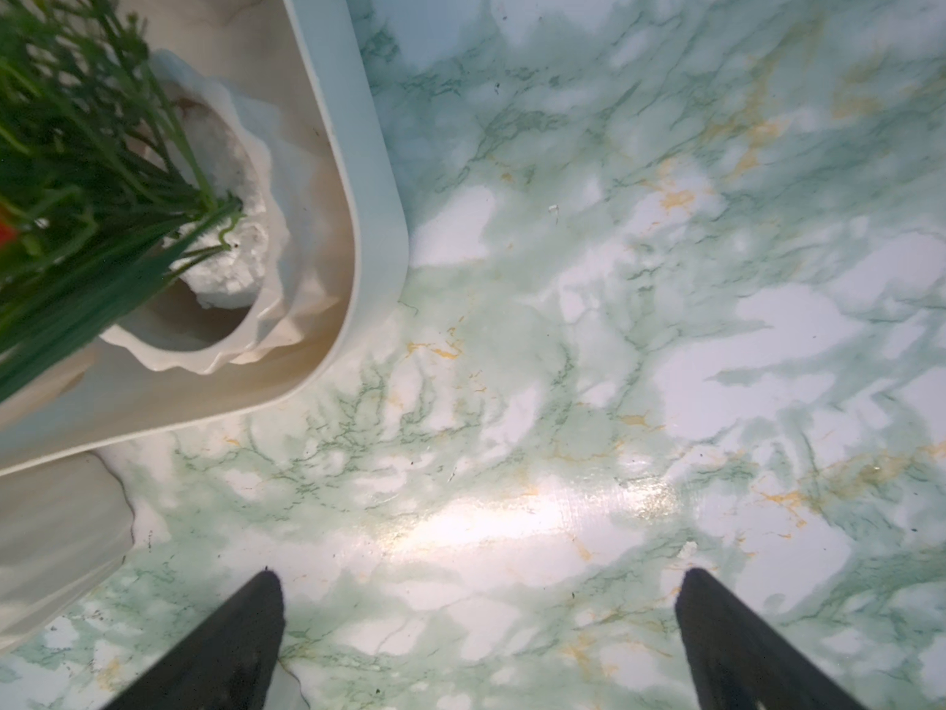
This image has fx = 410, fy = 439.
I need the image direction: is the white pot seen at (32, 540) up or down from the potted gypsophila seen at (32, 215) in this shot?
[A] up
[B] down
[B] down
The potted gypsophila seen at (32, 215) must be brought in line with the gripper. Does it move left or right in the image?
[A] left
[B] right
[B] right
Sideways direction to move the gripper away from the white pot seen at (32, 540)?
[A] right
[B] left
[A] right
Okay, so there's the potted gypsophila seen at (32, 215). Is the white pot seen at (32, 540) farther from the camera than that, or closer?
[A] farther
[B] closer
[A] farther
